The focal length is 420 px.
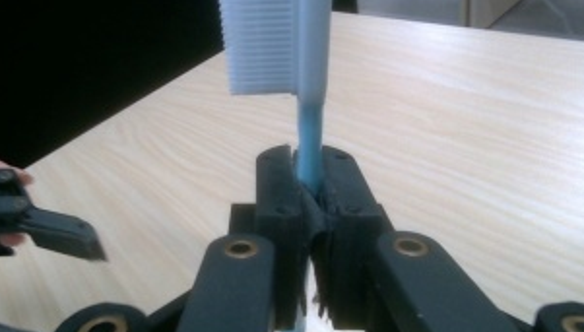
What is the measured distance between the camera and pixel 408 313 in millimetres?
60

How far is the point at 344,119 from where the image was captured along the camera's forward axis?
0.399m

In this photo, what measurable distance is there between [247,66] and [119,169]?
0.379 meters

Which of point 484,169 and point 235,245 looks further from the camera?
point 484,169

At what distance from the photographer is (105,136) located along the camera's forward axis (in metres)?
0.480

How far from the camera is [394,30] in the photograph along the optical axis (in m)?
0.522

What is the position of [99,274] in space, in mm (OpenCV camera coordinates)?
(-147, 83, 315)

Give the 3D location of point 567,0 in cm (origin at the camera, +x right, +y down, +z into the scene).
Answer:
(115.3, -69.4, 181.6)

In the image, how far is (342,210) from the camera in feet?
0.254

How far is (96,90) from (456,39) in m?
0.784

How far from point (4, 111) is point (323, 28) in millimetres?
927

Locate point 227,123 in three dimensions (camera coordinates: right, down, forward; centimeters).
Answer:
(-6.8, -4.5, 44.0)

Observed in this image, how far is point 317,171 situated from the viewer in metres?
0.092

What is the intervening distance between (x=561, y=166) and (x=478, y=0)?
1569mm

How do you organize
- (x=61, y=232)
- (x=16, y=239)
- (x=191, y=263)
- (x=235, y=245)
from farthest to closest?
(x=191, y=263), (x=16, y=239), (x=61, y=232), (x=235, y=245)

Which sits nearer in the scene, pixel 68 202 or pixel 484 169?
pixel 484 169

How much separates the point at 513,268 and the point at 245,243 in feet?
0.744

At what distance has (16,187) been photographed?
0.699ft

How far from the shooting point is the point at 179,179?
384mm

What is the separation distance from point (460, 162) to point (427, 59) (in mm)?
168

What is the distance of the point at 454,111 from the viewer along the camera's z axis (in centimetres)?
37.1

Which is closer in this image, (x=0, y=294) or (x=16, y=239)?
(x=16, y=239)

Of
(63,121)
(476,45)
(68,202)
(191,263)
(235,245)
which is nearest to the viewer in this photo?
(235,245)
